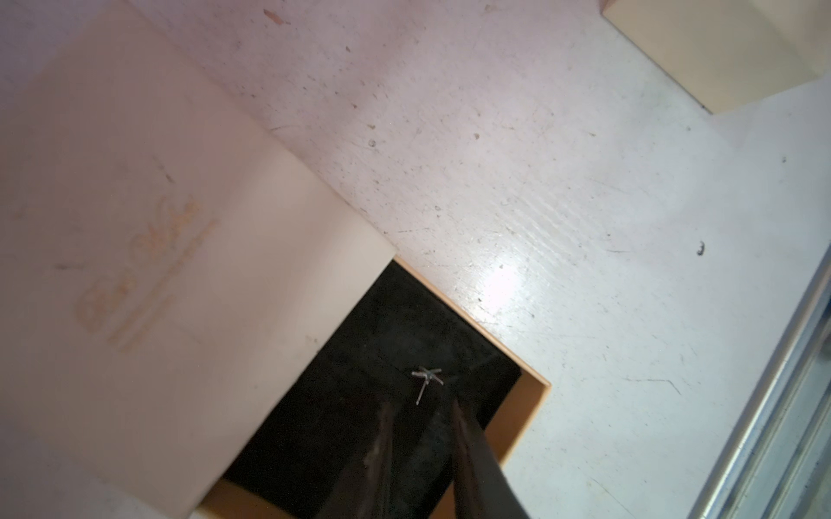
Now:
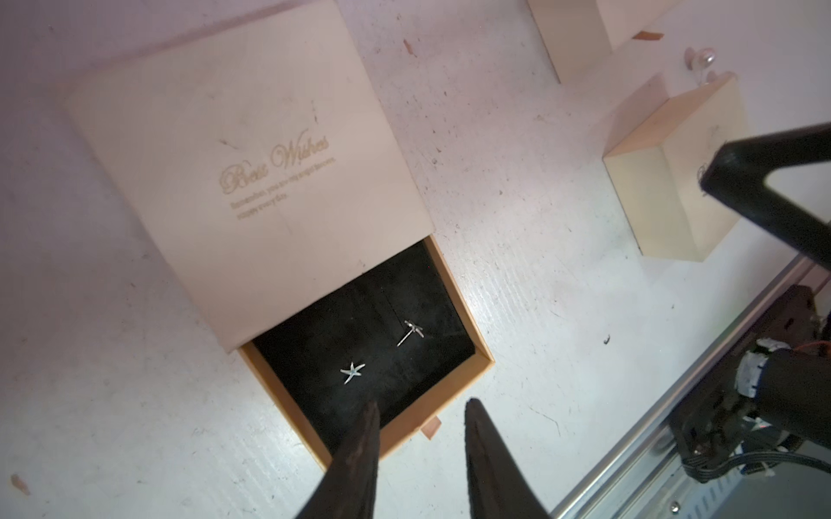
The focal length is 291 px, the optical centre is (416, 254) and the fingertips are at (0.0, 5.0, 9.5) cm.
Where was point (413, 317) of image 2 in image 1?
[422, 362]
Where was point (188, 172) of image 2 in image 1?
[35, 328]
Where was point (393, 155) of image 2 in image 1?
[299, 180]
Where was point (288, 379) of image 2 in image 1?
[289, 502]
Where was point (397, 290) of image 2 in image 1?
[386, 340]
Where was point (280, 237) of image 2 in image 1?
[189, 354]
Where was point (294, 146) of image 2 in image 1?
[156, 229]
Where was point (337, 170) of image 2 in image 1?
[228, 232]
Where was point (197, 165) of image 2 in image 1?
[41, 314]
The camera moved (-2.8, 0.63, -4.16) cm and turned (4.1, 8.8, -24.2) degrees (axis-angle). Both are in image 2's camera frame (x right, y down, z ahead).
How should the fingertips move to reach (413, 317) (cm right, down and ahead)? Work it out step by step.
In image 1: (422, 362)
Lens distortion: small
With the camera's turn undone = (422, 362) rotated by (-4.1, -8.8, 24.2) degrees = (326, 371)
Disparity in x = 326 − 413 = -87 px
Pixels from centre = 326 − 416 = -90 px
Depth = (focal length × move right − pixels from centre × move ahead) / disparity = (291 × (-2.8) − (-90) × (-4.16)) / (-87) = (-814.8 − 374.4) / (-87) = -1189.2 / (-87) = 13.7 cm
Right of the camera ≈ -0.2 cm
Down from the camera ≈ 2.7 cm
From the fingertips = (right, down, depth) − fingertips = (-0.2, 2.7, 13.7) − (0.0, 5.0, 9.5) = (-0.2, -2.3, 4.2) cm
Between the fingers? no
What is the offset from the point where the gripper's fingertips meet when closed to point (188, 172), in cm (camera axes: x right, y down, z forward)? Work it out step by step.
In image 1: (35, 328)
Lens distortion: small
With the camera's turn undone = (35, 328) rotated by (-4.1, -8.8, 24.2) degrees = (-119, 153)
Disparity in x = -119 − 188 = -307 px
Pixels from centre = -119 − 416 = -535 px
Depth = (focal length × move right − pixels from centre × move ahead) / disparity = (291 × (-2.8) − (-535) × (-4.16)) / (-307) = (-814.8 − 2225.6) / (-307) = -3040.4 / (-307) = 9.9 cm
Right of the camera ≈ -7.8 cm
Down from the camera ≈ -2.6 cm
From the fingertips = (right, down, depth) − fingertips = (-7.8, -2.6, 9.9) − (0.0, 5.0, 9.5) = (-7.8, -7.6, 0.4) cm
Between the fingers? no
